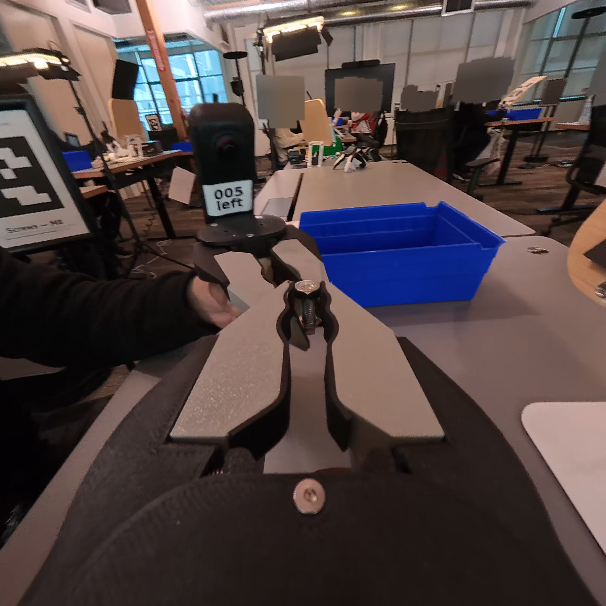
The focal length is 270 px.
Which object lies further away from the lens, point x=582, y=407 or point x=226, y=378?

point x=582, y=407

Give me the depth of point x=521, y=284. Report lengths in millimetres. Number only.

449

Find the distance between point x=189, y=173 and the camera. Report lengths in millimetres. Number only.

3533

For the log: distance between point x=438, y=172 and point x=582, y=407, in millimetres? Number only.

1822

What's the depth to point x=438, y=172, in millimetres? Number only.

1718

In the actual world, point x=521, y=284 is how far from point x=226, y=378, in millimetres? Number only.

542

